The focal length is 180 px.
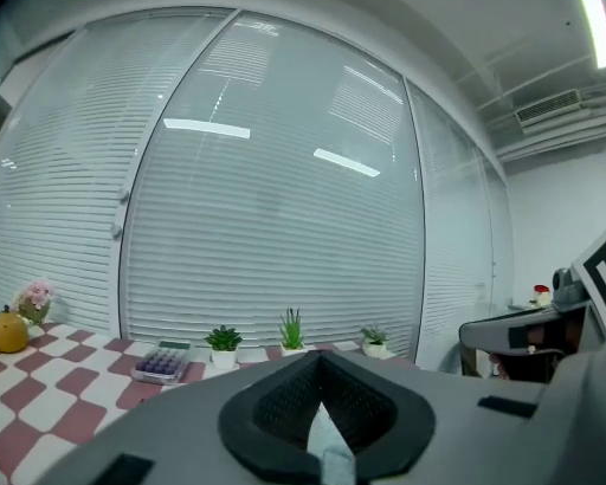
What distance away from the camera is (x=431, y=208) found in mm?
732

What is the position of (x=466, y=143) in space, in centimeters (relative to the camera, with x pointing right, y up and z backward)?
(139.6, 90.6, -111.1)

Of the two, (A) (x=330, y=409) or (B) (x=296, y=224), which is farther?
(B) (x=296, y=224)

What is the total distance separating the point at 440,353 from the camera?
2.169 ft

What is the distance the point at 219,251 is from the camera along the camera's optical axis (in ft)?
1.513

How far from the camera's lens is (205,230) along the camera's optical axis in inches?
17.97

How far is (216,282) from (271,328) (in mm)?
202

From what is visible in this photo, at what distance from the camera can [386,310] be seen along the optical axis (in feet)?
1.944

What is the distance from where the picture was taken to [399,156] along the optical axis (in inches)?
28.04

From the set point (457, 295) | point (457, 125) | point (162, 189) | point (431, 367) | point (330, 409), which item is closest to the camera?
point (330, 409)

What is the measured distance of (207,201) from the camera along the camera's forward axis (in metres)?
0.465

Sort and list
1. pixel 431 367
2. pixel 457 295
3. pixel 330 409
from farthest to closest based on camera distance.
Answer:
pixel 457 295 → pixel 431 367 → pixel 330 409

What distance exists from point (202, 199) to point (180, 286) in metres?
0.243

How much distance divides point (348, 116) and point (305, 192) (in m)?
0.416

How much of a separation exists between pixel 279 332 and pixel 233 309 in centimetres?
14.9

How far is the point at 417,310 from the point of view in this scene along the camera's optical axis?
0.634 m

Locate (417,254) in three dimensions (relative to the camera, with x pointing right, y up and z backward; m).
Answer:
(0.483, -0.046, -0.671)

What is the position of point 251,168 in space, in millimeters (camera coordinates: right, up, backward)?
(-154, 221, -512)

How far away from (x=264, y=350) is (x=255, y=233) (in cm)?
31.7

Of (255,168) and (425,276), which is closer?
(255,168)

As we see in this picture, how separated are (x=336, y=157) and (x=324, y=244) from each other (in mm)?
316

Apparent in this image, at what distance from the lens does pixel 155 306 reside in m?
0.387

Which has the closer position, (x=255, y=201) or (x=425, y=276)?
(x=255, y=201)
